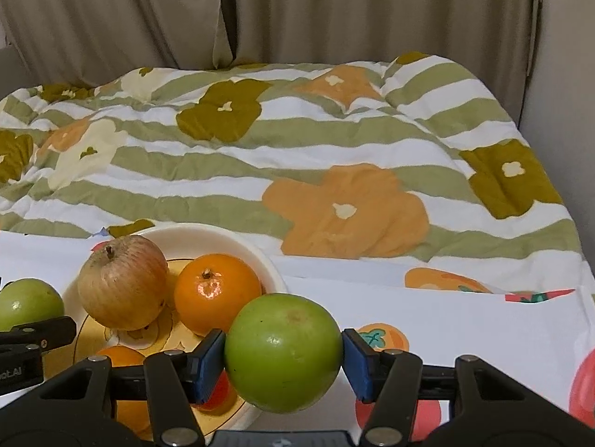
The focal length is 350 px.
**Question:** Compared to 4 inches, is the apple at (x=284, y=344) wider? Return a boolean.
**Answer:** False

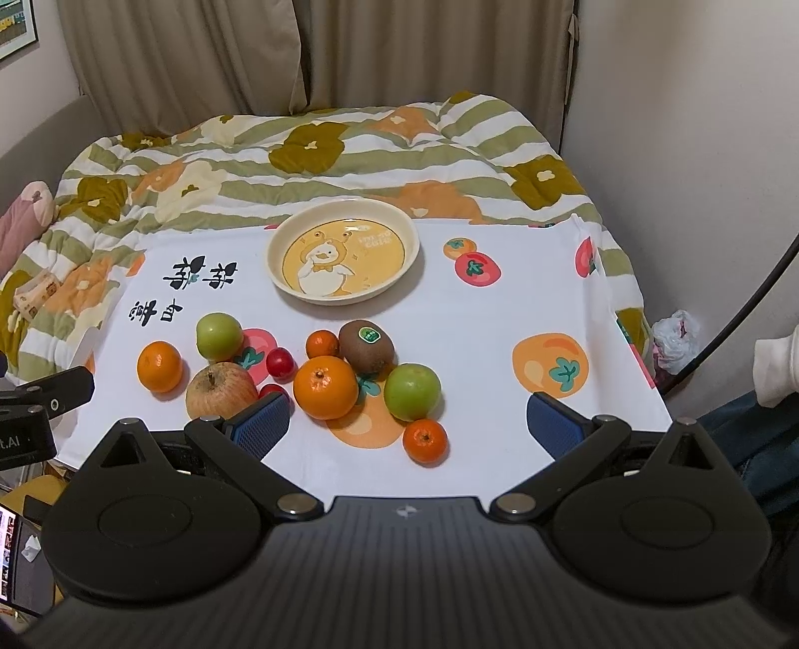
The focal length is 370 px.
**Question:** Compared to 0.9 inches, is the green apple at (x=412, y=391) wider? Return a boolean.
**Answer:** True

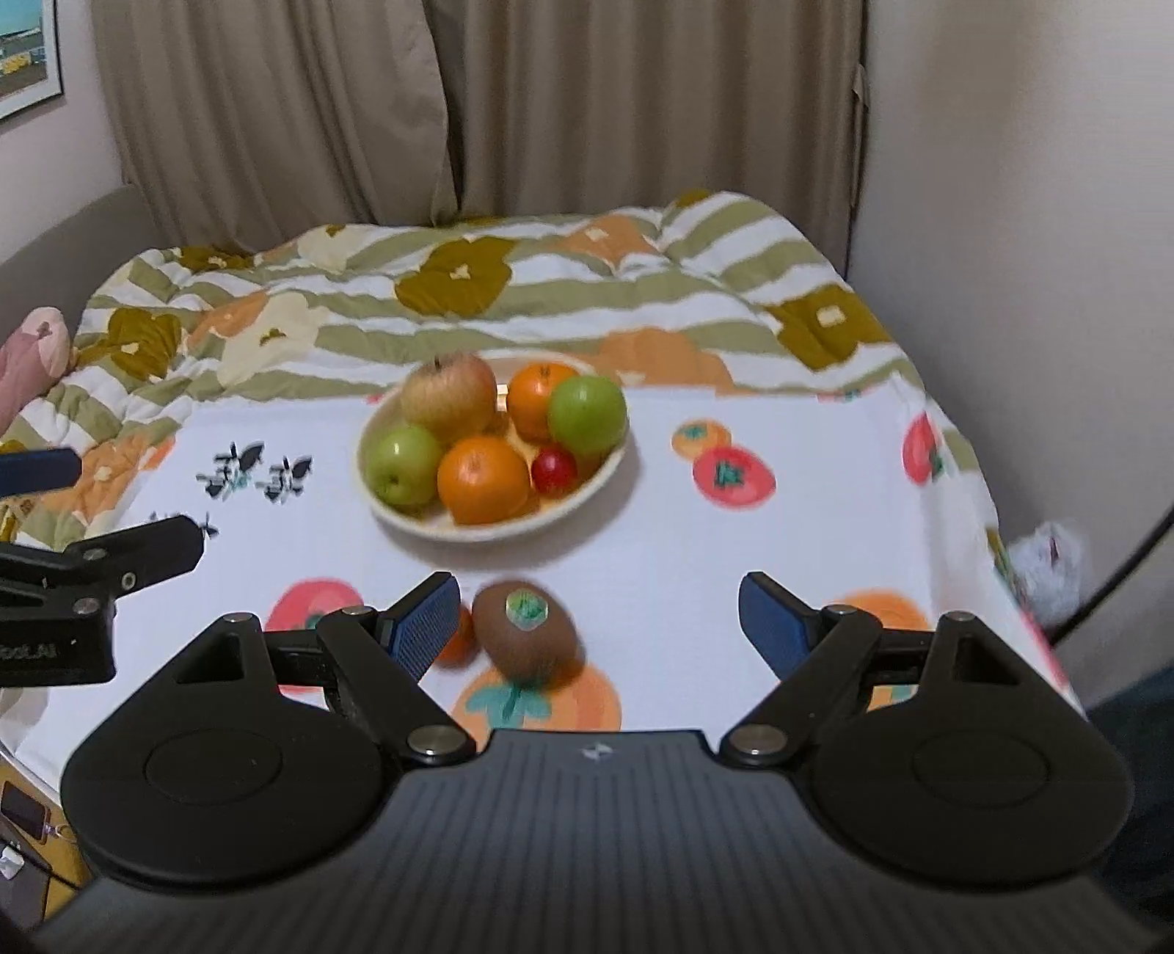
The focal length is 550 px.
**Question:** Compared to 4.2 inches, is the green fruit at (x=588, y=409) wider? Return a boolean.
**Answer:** False

